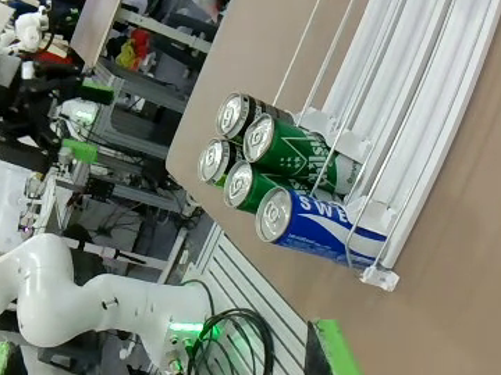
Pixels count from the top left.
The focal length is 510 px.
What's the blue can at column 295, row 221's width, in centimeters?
Approx. 5.0 cm
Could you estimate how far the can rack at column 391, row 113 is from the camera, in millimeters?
Approx. 528 mm
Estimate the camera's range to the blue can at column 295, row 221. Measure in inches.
Approx. 17.1 in
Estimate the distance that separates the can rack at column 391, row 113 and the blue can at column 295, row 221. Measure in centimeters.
Approx. 20.2 cm
